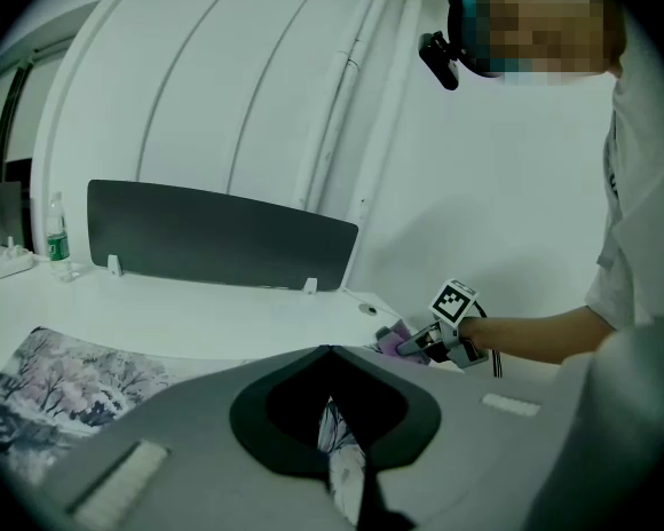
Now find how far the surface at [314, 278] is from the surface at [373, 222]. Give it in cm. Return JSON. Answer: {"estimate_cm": 36.8}
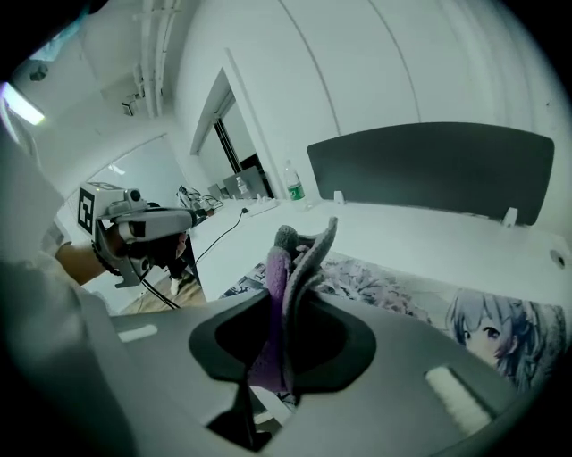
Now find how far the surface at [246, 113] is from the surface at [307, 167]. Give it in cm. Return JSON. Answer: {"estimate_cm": 53.0}
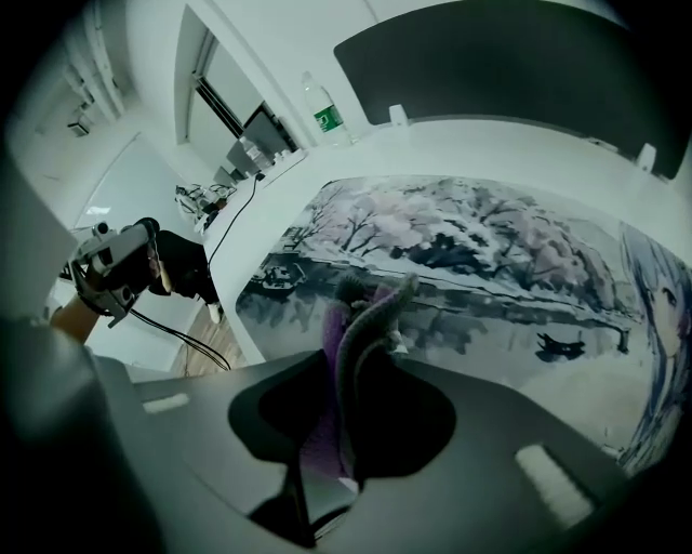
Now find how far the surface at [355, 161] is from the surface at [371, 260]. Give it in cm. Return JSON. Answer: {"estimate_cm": 26.7}
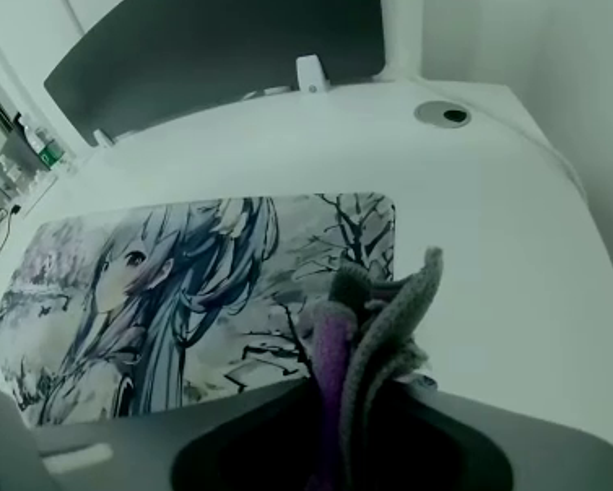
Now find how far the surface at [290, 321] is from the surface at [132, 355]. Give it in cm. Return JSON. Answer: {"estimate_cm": 14.1}
